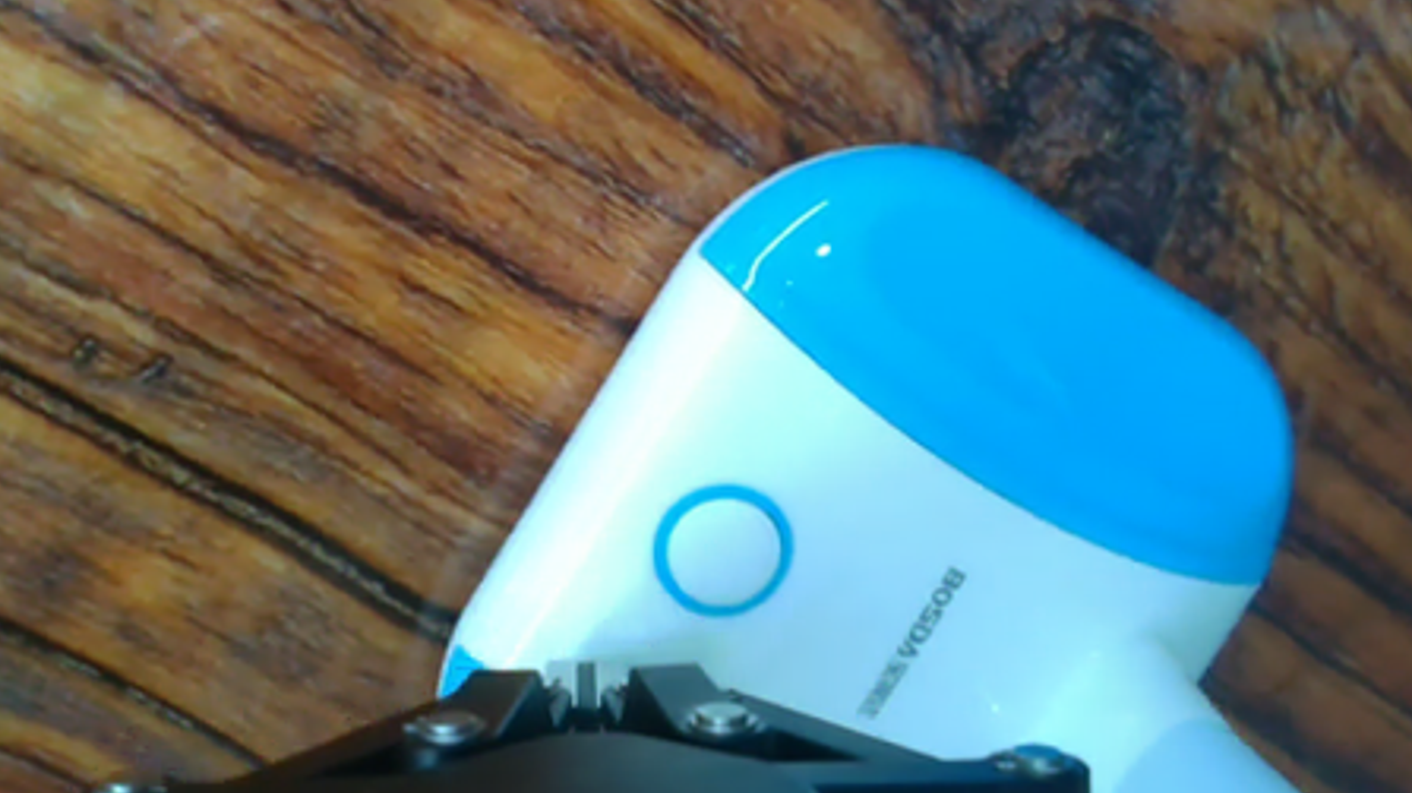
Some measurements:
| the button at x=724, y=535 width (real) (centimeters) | 2.5 |
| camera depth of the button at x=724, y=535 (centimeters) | 26.2 |
